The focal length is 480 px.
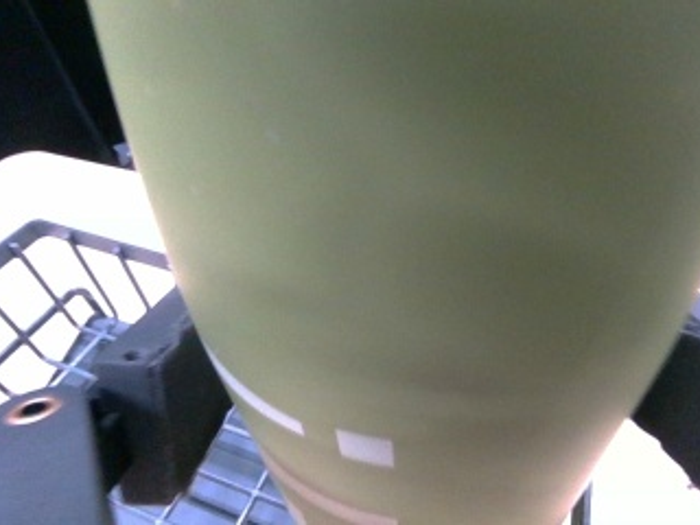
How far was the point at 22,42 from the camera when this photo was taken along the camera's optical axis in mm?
1055

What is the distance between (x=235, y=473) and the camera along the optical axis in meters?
0.197

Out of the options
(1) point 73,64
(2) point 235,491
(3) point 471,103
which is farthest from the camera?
(1) point 73,64

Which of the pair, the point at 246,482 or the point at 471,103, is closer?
the point at 471,103

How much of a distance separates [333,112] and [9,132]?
129.3cm

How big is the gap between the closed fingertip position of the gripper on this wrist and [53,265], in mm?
333

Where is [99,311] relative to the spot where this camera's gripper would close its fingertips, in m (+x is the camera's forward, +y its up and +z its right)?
(0.140, -0.019, -0.145)

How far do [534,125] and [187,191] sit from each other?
0.110 feet

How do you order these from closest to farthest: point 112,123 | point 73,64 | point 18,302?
point 18,302 < point 73,64 < point 112,123

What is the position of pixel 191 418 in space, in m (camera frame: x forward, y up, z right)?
(0.078, -0.025, -0.025)

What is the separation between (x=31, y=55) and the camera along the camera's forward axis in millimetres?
1076

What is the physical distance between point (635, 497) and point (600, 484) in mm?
15

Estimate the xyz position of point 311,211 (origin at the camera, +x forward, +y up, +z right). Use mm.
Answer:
(43, 5, -3)

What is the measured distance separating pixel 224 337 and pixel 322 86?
0.036 metres

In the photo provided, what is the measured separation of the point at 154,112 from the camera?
4.6 cm

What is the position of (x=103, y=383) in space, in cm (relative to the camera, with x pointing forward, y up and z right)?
(7.1, -1.7, -3.5)

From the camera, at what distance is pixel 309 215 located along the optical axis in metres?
0.044

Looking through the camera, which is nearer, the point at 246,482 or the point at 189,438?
the point at 189,438

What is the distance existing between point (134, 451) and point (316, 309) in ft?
0.148

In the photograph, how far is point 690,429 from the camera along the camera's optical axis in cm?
7.1

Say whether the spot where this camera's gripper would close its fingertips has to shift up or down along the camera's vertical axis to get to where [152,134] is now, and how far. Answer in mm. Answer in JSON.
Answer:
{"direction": "up", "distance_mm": 19}

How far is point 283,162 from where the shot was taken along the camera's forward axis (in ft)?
0.136

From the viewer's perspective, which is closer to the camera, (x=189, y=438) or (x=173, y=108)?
(x=173, y=108)

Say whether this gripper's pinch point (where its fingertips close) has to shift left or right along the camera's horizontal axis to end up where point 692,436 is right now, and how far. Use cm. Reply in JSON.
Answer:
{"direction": "right", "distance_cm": 3.7}

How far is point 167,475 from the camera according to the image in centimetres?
7.5

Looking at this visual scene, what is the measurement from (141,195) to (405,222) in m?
0.410

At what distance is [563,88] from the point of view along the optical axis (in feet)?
0.111
